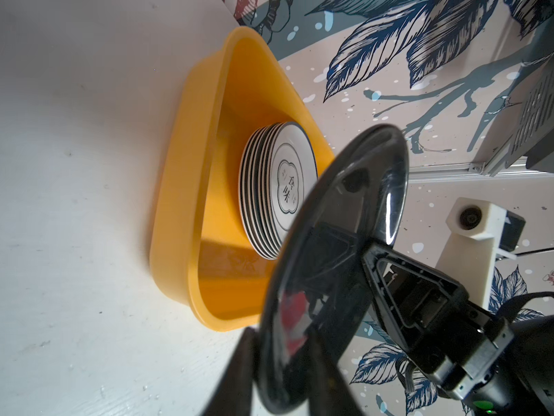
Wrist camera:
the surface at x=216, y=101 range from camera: 0.17 m
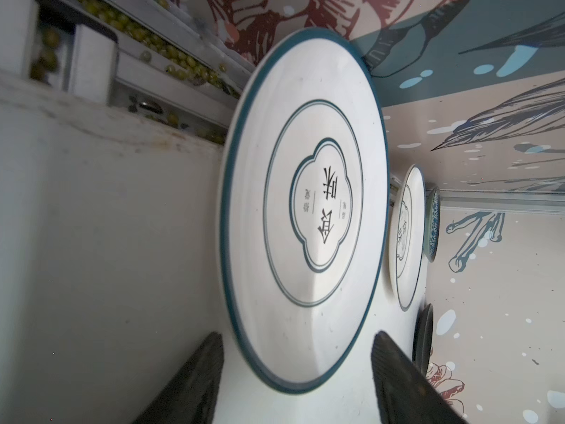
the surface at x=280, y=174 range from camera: 0.11 m
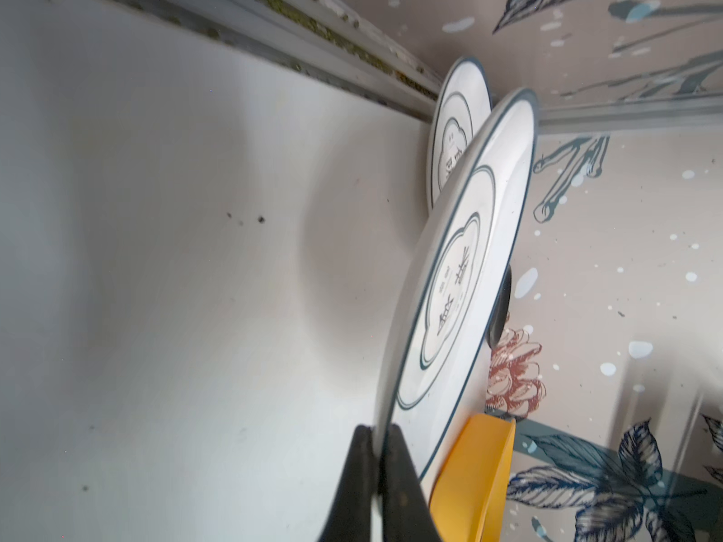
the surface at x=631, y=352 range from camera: 0.51 m
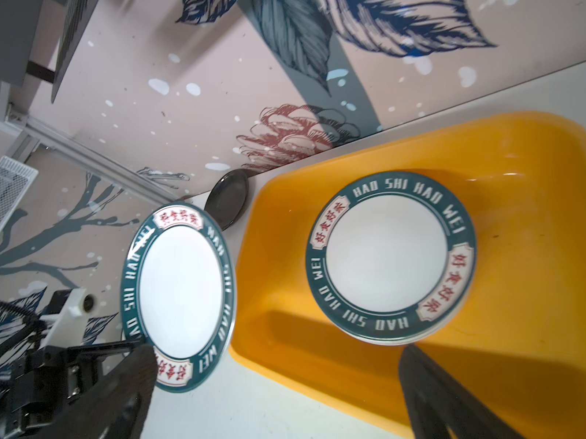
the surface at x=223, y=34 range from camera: 0.32 m
